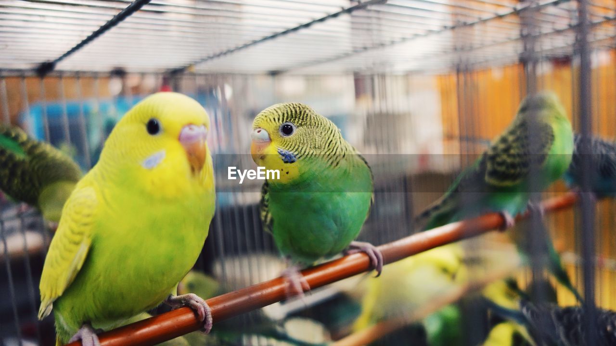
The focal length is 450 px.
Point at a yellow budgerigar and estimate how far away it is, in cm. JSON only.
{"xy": [411, 284], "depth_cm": 29.1}
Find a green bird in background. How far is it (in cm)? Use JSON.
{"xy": [514, 172], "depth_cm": 27.1}
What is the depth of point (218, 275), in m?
0.24
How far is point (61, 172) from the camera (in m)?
0.22
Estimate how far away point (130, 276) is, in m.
0.17
